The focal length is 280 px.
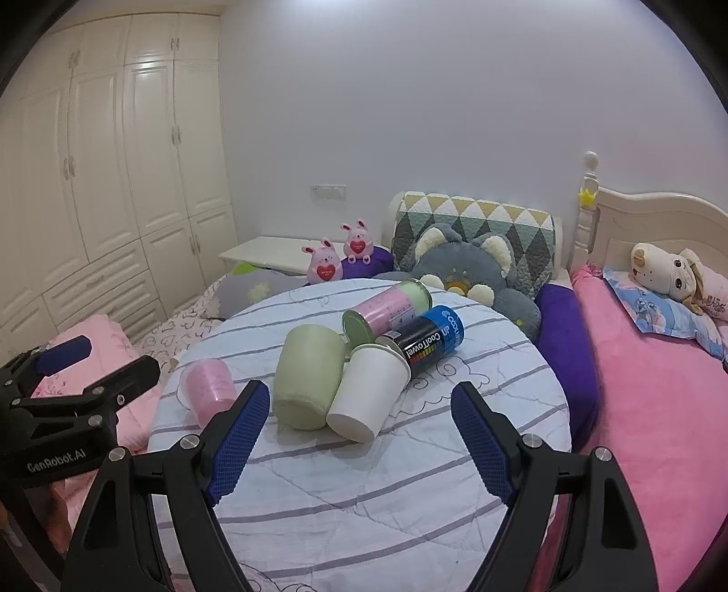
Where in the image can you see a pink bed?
(655, 382)

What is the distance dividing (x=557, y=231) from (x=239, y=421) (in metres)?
1.161

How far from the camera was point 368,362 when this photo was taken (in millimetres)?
287

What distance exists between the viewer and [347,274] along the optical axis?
3.111 ft

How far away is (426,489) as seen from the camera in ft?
0.705

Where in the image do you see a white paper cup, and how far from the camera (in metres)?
(370, 392), 0.264 metres

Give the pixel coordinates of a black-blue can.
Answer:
(425, 339)

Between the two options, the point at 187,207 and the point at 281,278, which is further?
the point at 187,207

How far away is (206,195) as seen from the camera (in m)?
1.699

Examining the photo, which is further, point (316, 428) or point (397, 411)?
point (397, 411)

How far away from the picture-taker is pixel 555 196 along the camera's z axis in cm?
88.1

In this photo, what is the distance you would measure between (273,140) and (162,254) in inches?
41.01

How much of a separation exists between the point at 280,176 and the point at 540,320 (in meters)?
1.592

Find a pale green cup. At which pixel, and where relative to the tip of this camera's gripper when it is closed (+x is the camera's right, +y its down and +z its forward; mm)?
[309,376], offset (-51, 29, 148)

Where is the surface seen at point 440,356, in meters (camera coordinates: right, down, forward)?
(0.104, 0.056, 0.344)

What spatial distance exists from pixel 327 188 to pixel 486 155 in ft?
2.835

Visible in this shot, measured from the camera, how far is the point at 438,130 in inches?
39.50

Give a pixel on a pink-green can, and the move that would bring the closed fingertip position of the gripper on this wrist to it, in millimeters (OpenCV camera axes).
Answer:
(389, 308), offset (41, -41, 254)

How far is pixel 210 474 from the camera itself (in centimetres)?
6.3

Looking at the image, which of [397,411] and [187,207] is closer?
[397,411]

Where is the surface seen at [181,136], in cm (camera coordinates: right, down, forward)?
(-121.2, -120.4, 135.1)

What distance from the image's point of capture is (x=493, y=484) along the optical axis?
0.226 feet

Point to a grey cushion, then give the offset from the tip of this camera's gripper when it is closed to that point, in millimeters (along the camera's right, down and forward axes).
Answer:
[468, 269], offset (373, -183, 770)
